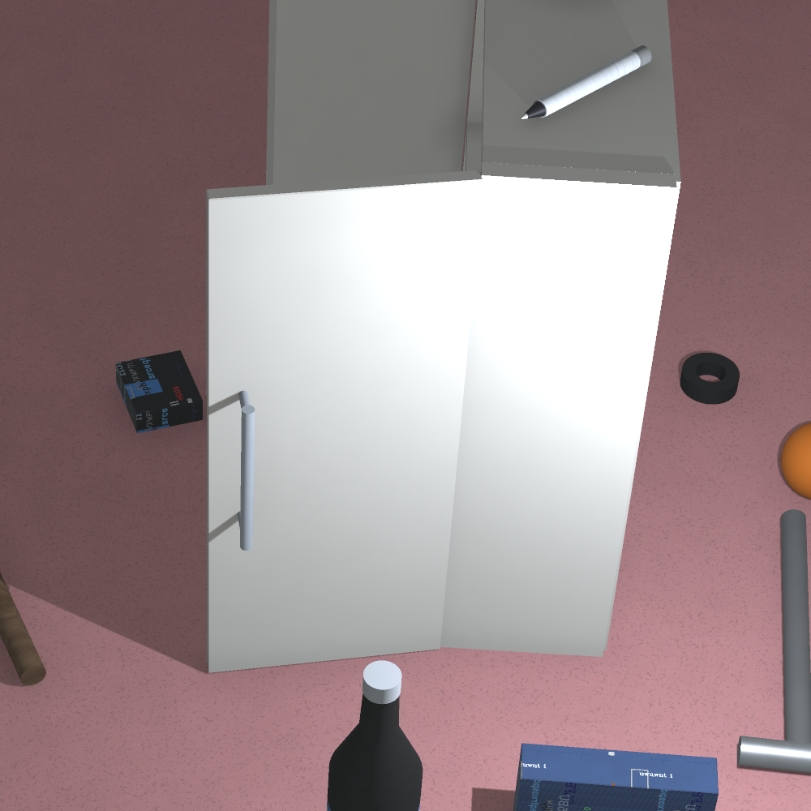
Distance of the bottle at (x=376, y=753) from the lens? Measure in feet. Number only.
6.5
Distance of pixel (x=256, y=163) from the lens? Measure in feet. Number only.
9.6
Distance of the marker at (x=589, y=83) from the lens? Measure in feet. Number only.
6.8
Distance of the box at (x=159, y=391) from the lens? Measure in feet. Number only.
8.5
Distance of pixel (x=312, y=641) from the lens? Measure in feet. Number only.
7.7
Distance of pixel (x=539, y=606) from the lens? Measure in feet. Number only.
7.7
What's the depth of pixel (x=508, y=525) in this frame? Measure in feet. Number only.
7.4
